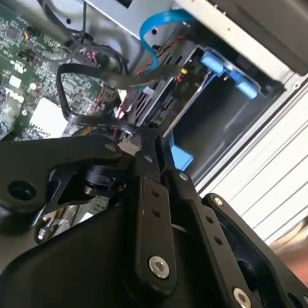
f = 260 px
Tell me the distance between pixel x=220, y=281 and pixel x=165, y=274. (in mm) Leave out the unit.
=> 17
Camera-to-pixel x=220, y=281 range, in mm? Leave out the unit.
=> 70
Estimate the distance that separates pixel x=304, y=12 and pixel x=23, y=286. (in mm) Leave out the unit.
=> 195
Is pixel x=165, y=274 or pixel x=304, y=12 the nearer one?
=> pixel x=165, y=274
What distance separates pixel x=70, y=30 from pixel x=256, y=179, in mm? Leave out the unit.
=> 346
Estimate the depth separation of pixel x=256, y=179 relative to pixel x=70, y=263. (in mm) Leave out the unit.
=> 354
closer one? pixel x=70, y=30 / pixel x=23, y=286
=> pixel x=23, y=286
